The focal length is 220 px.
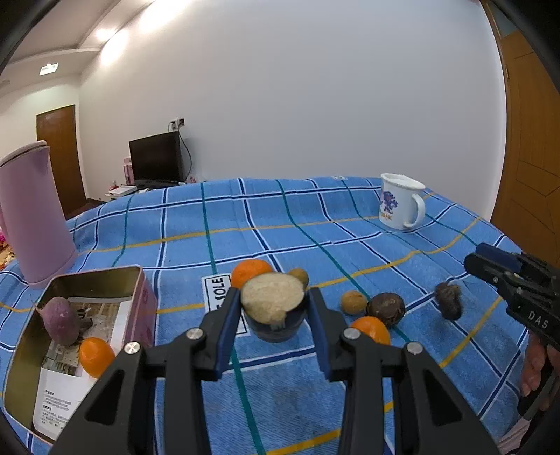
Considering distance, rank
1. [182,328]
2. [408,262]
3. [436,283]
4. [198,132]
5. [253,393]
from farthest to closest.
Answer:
[198,132], [408,262], [436,283], [182,328], [253,393]

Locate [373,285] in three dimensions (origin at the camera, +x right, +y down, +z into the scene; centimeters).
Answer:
(12.3, 5.7, 23.9)

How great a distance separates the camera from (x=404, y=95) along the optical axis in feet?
2.873

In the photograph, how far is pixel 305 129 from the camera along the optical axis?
4.071 ft

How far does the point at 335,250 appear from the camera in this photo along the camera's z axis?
1.014 feet

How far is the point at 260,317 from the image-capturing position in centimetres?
10.7

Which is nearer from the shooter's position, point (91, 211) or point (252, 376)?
point (252, 376)

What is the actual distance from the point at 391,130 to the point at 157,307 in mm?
1375

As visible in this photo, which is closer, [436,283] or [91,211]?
[436,283]

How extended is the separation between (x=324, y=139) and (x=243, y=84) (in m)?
0.721

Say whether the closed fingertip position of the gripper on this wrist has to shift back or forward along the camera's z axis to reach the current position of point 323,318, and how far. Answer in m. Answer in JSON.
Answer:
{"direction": "back", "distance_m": 0.041}

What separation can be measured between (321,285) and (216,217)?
22.7 centimetres

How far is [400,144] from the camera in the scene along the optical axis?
1.035 metres

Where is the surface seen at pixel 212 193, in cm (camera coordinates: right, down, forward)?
(-11.9, -8.9, 39.6)

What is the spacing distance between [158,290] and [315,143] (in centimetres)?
129.9

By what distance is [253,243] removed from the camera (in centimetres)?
32.2

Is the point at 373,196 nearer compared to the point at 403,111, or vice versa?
the point at 373,196

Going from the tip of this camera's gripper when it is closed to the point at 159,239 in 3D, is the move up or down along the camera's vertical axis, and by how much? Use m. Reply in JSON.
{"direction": "up", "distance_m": 0.035}

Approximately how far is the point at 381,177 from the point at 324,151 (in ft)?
3.238

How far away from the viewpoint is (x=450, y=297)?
15.4 centimetres

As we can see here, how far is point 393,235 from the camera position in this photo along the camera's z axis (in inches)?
13.63

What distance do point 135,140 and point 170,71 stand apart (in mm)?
762

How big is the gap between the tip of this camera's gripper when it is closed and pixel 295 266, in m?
0.147

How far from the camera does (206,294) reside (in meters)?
0.226

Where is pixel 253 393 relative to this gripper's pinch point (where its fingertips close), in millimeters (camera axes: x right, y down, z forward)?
(-15, 82, 0)

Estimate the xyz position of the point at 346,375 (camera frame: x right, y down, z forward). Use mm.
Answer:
(27, 51, 65)

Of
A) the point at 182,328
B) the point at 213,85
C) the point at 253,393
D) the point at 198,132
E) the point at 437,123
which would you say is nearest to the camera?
the point at 253,393
